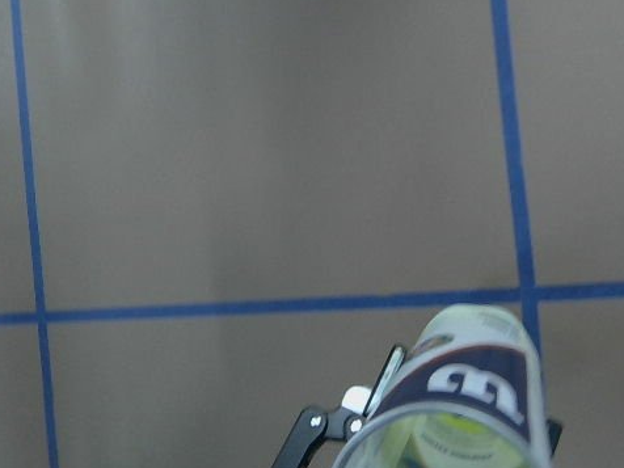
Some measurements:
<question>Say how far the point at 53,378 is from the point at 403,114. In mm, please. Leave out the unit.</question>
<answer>383</answer>
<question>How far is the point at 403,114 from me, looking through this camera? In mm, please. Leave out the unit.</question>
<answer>421</answer>
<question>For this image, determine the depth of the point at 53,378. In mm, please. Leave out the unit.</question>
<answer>549</answer>
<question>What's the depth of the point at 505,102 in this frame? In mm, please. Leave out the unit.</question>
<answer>393</answer>
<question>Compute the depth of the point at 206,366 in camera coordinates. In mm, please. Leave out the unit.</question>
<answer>491</answer>
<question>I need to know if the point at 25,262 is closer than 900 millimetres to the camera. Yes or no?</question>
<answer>Yes</answer>
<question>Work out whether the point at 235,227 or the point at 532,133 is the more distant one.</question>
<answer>point at 235,227</answer>
